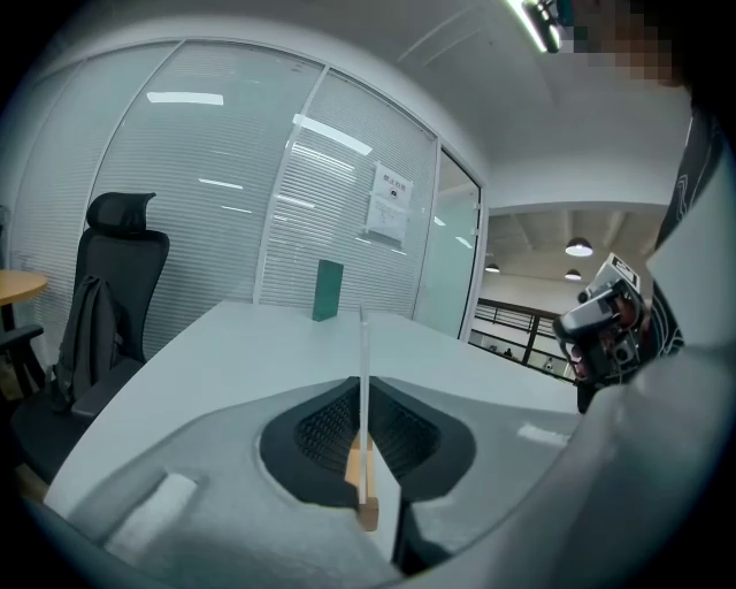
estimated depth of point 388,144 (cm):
101.6
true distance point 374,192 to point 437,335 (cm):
91.5
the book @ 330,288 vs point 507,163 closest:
book @ 330,288
